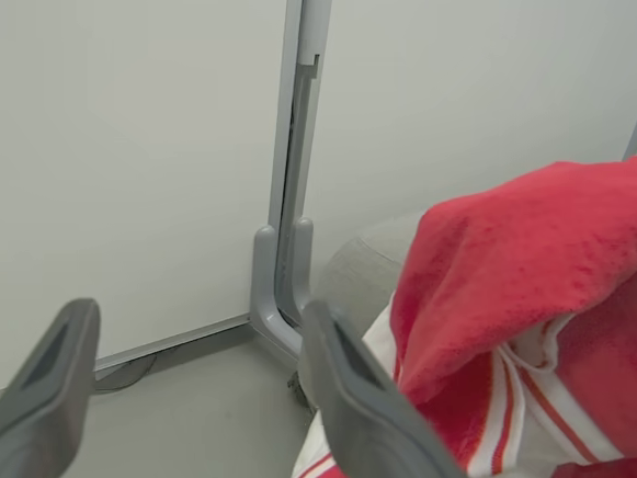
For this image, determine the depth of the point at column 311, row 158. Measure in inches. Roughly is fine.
approximately 35 in

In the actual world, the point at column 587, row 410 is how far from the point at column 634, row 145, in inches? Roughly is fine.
approximately 60 in

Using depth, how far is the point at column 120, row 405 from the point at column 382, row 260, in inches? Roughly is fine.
approximately 19 in

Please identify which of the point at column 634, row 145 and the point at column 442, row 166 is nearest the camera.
the point at column 442, row 166

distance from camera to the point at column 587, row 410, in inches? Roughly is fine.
approximately 8 in

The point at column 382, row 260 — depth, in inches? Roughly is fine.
approximately 23 in

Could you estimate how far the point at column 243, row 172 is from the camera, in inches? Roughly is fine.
approximately 32 in

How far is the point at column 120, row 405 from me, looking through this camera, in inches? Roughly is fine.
approximately 31 in

